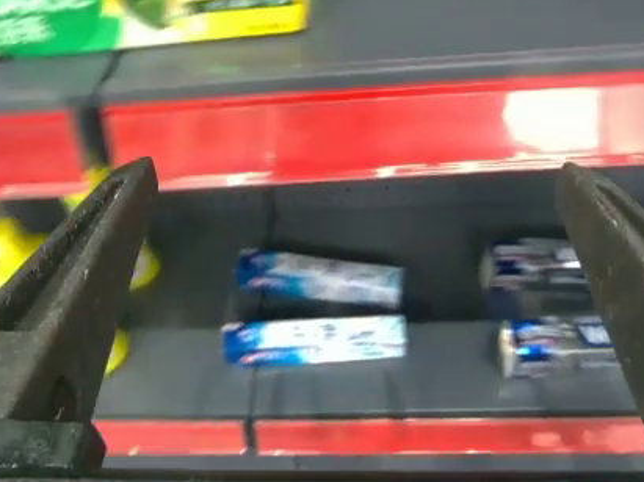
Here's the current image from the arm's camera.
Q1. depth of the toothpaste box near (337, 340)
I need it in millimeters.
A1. 595 mm

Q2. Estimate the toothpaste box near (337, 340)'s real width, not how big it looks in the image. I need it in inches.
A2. 2.1 in

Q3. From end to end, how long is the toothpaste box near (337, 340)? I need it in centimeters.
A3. 21.2 cm

